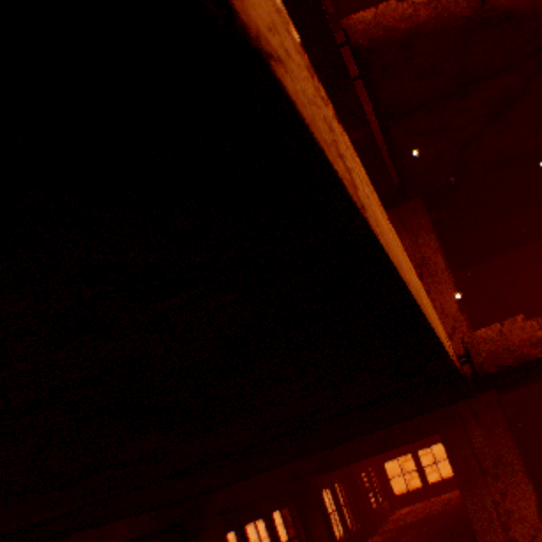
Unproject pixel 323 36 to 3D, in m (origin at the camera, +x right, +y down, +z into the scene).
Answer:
(0.50, -1.86, 4.95)

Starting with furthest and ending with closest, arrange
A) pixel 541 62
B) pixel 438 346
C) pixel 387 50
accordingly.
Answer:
pixel 541 62, pixel 387 50, pixel 438 346

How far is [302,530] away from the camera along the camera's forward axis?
1238 cm

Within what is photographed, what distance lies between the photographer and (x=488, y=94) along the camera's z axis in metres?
6.36

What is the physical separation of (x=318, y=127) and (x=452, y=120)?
652 centimetres

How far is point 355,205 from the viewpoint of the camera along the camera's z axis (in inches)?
28.4

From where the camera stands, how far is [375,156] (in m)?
6.90

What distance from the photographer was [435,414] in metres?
7.45

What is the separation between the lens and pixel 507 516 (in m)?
6.75

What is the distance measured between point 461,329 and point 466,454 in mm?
1758

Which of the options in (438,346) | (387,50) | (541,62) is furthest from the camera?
(541,62)

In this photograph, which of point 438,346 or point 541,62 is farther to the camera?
point 541,62

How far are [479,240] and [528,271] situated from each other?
2073 mm

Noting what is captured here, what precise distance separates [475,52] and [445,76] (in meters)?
0.36

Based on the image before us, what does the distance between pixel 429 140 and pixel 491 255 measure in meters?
6.16

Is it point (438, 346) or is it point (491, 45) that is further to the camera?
point (491, 45)

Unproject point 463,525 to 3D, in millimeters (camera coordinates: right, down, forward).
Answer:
(4720, 6226, 12503)

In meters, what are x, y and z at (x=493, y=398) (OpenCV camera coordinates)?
(3.08, 1.74, 7.21)

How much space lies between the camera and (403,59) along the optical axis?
5.41 metres

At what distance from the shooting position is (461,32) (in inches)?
207

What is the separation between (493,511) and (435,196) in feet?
15.2

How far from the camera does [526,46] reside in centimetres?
573
